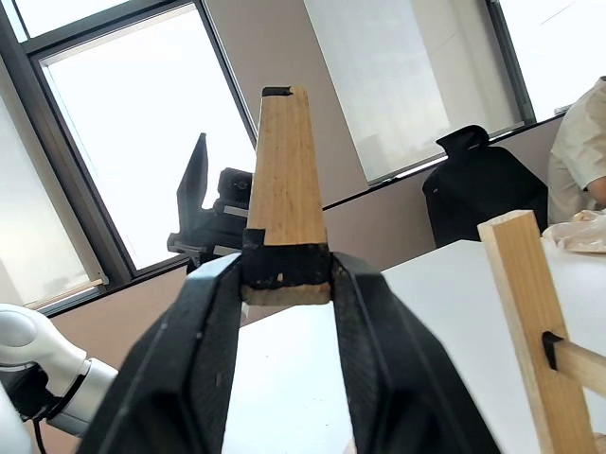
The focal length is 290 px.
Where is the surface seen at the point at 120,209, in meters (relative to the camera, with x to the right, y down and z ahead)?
(-0.884, -0.172, 1.457)

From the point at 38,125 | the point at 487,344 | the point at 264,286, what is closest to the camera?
the point at 264,286

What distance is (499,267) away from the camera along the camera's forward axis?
8.88 inches

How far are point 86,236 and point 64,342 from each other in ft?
4.394

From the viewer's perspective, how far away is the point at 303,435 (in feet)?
1.270

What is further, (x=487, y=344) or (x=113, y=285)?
(x=113, y=285)

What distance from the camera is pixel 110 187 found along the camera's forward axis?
144.2cm

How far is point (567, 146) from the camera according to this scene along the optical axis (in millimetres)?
878

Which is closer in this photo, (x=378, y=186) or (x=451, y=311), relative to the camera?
(x=451, y=311)

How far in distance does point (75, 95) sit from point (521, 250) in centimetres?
185.9

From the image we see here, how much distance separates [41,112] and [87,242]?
639 millimetres

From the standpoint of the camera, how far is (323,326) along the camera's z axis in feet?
2.202

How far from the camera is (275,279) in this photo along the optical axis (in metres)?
0.097

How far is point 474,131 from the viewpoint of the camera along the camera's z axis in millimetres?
1306

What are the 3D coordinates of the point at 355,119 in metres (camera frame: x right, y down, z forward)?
(0.316, -0.661, 1.533)

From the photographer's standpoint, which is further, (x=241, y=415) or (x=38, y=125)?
(x=38, y=125)

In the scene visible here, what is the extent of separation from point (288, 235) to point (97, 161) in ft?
5.550

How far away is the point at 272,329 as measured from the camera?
75.9 centimetres

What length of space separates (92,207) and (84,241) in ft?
0.573

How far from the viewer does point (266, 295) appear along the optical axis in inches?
3.82

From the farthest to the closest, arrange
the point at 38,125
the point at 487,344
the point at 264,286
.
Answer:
the point at 38,125
the point at 487,344
the point at 264,286

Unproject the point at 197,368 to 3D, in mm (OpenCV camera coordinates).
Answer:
(-20, 25, 59)

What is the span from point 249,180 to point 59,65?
1.788 meters
